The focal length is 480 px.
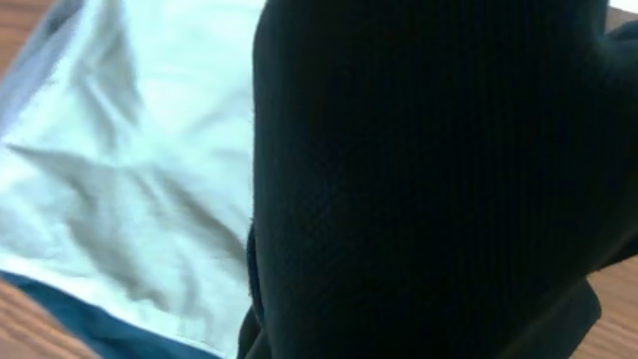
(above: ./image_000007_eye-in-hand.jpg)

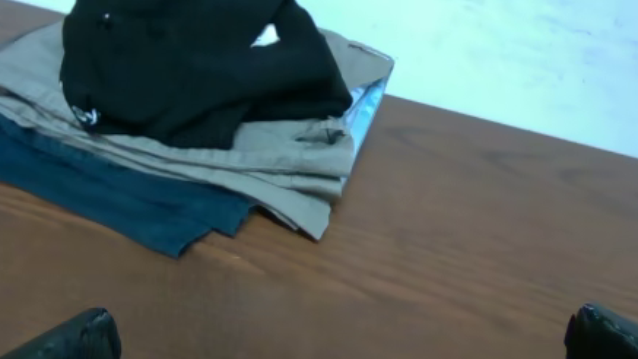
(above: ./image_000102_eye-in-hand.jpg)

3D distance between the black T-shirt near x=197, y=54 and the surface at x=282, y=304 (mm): 193
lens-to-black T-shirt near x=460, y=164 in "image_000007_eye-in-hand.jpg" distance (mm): 55
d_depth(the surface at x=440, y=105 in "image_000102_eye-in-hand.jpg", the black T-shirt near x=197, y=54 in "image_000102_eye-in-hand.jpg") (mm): 239
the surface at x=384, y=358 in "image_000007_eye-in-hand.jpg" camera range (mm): 59
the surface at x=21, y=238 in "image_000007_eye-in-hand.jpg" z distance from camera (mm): 247
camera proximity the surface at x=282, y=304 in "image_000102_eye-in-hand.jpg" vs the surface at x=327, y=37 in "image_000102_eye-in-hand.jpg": surface at x=282, y=304 in "image_000102_eye-in-hand.jpg"
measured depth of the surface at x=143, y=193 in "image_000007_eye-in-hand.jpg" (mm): 262
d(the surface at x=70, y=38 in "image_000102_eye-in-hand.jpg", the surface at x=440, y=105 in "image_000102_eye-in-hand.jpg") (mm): 417
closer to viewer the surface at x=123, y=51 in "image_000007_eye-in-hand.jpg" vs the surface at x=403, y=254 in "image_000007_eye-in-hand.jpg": surface at x=403, y=254 in "image_000007_eye-in-hand.jpg"
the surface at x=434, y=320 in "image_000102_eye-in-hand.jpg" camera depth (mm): 318
